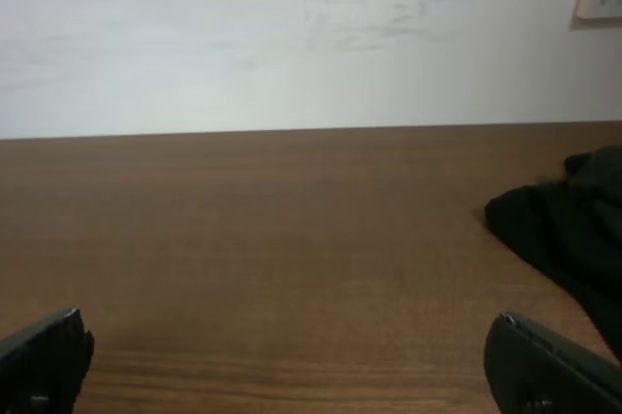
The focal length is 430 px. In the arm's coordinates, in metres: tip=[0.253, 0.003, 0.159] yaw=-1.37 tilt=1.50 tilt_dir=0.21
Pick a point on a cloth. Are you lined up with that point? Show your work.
Cloth: pixel (610, 228)
Where the gripper would land if lowered straight down: below the image
Gap right in the image ≈ 0.262 m
Gap up in the image ≈ 0.230 m
Image right, in the arm's axes = (cos(yaw), sin(yaw)) = (cos(-1.37), sin(-1.37)) = (0.199, -0.980)
Image up, in the arm's axes = (-sin(yaw), cos(yaw)) = (0.980, 0.199)
Move = gap right · image right + gap up · image up = 0.262 · (0.199, -0.980) + 0.230 · (0.980, 0.199) = (0.278, -0.211) m
New position = tip + move = (0.253, 0.003) + (0.278, -0.211) = (0.531, -0.208) m
Length of the move = √(0.278² + (-0.211)²) = 0.349 m
Lined up (within 0.02 m)? 0.349 ≥ 0.02, so no
